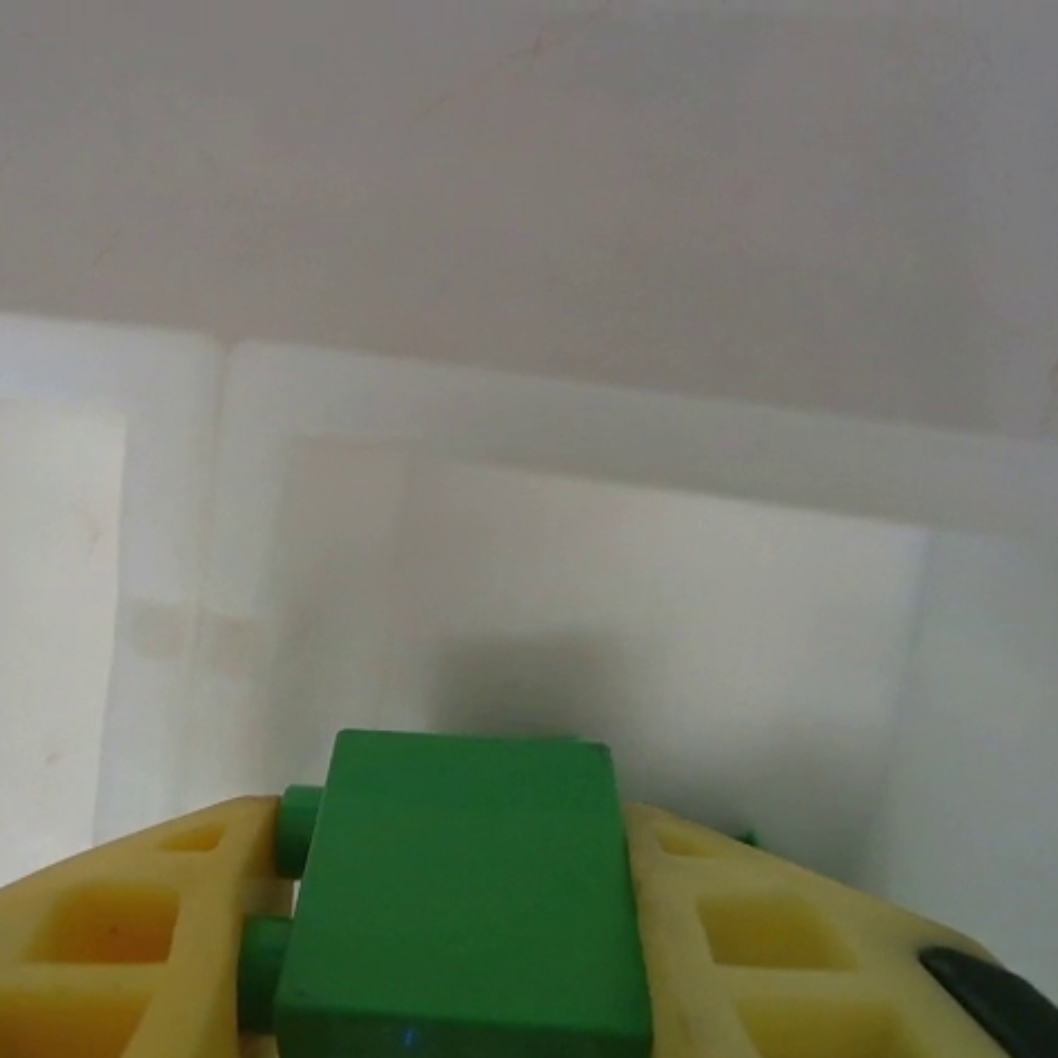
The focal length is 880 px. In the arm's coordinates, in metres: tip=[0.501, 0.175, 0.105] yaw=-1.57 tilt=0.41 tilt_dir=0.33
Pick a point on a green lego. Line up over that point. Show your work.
Green lego: at (455, 903)
Where the gripper would land: (440, 847)
Error right in the picture ≈ 0.004 m
Error up in the picture ≈ 0.004 m
Picture right, in the arm's axes = (cos(yaw), sin(yaw)) = (cos(-1.57), sin(-1.57)) = (0.001, -1.000)
Picture up, in the arm's axes = (-sin(yaw), cos(yaw)) = (1.000, 0.001)
Move = error right × picture right + error up × picture up = 0.004 × (0.001, -1.000) + 0.004 × (1.000, 0.001) = (0.004, -0.004) m
Target = tip + move = (0.501, 0.175) + (0.004, -0.004) = (0.505, 0.171) m
Length of the move = √(0.004² + (-0.004)²) = 0.006 m
Lined up before the move (within 0.02 m)? 0.006 < 0.02, so yes
